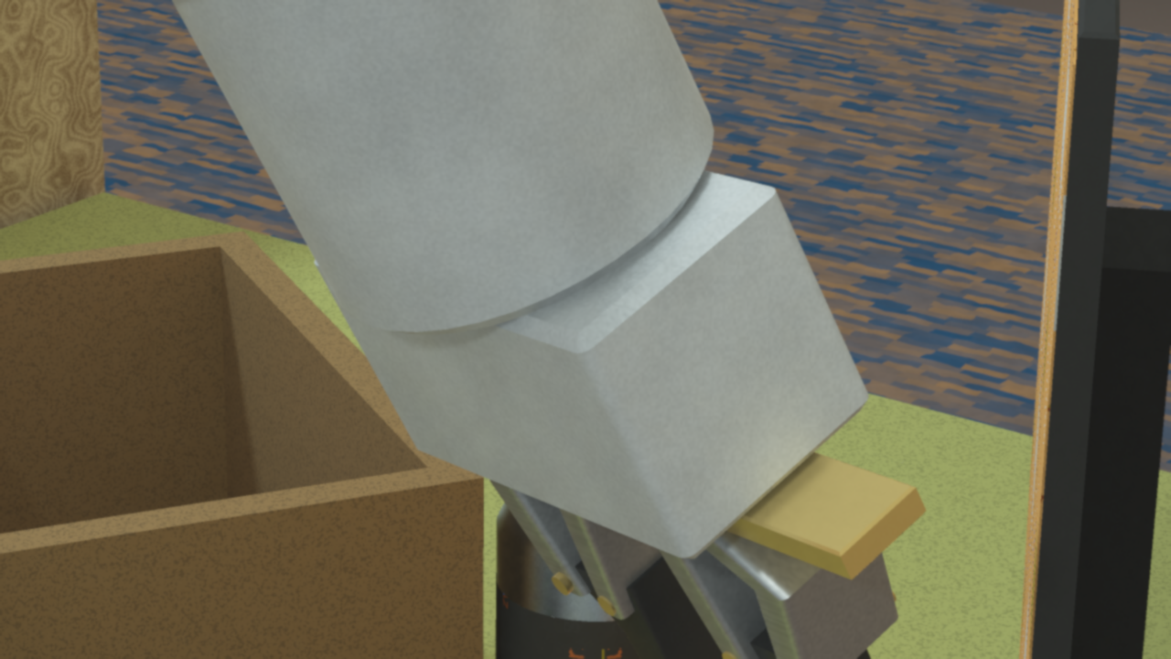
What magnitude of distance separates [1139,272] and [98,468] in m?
0.497

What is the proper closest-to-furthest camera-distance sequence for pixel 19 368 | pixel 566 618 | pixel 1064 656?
pixel 1064 656 < pixel 566 618 < pixel 19 368

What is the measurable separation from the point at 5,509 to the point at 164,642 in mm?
253

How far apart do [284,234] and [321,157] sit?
3.956m

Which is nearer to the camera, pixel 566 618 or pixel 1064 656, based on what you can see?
pixel 1064 656

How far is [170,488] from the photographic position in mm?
1211

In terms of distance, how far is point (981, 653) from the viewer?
1.240 meters

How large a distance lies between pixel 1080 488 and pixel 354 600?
39.8 centimetres

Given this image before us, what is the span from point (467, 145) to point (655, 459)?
0.061 metres

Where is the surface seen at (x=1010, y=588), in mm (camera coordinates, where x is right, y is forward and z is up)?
(182, 1299, -111)

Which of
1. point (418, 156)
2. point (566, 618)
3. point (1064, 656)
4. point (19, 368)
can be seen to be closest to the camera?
point (418, 156)

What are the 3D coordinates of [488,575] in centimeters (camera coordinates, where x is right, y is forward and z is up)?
(-4.1, 130.3, -10.6)

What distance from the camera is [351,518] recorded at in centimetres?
96.4

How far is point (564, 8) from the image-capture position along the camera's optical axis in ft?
1.545

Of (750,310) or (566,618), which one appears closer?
(750,310)

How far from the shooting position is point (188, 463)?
1210mm

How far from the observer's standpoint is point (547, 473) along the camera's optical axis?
52.0 centimetres

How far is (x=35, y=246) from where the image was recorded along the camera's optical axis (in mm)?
1689

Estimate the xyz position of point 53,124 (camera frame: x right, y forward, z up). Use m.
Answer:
(-0.307, 1.748, 0.118)

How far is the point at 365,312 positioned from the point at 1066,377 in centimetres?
17.6

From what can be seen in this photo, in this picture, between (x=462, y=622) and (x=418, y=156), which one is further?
(x=462, y=622)

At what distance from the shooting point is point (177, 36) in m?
5.408

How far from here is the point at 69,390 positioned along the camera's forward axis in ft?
3.868
